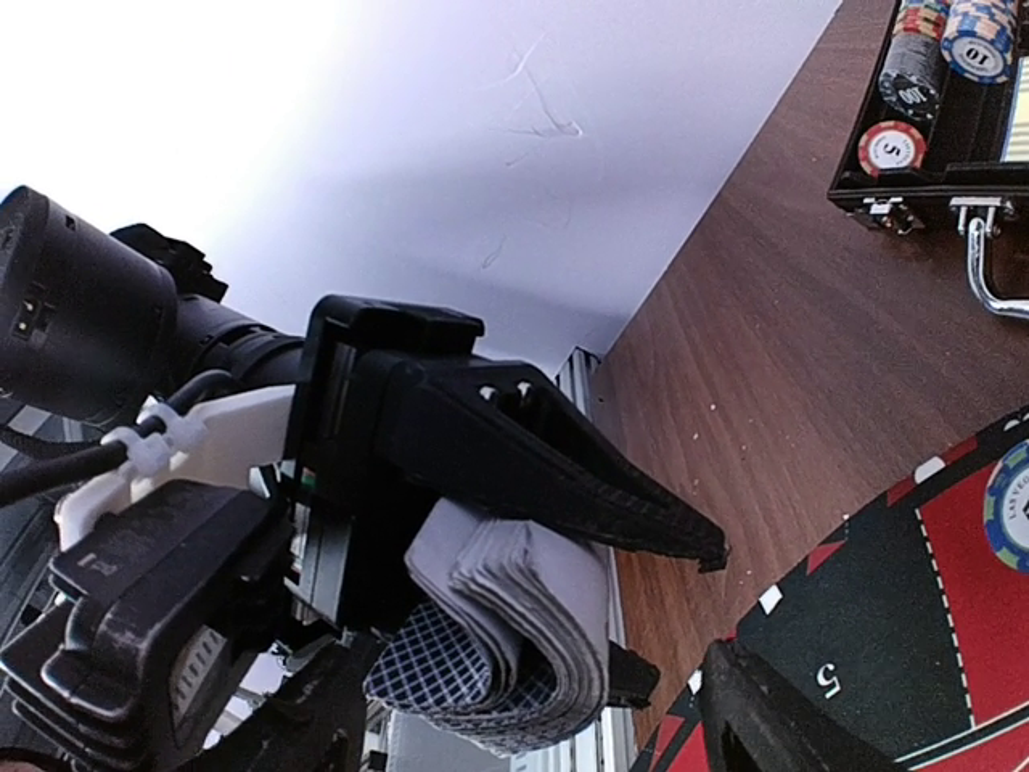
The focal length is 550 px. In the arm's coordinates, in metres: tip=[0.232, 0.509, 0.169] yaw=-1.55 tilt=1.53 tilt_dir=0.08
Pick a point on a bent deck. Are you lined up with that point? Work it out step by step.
Bent deck: pixel (497, 620)
Spot straight below the gripper: (531, 674)
Gap right in the picture ~ 0.009 m, ignoring height (the point only appears left of the landing spot because of the viewpoint)
Gap up in the picture ~ 0.003 m
Picture right, in the arm's axes = (cos(yaw), sin(yaw)) = (cos(-1.55), sin(-1.55)) = (0.021, -1.000)
Picture up, in the arm's axes = (-sin(yaw), cos(yaw)) = (1.000, 0.021)
Move = gap right * picture right + gap up * picture up = 0.009 * (0.021, -1.000) + 0.003 * (1.000, 0.021) = (0.003, -0.009) m
Goal = tip + move = (0.232, 0.509) + (0.003, -0.009) = (0.235, 0.500) m
Distance to move = sqrt(0.003**2 + (-0.009)**2) = 0.009 m
Lined up (within 0.02 m)? 0.009 < 0.02, so yes
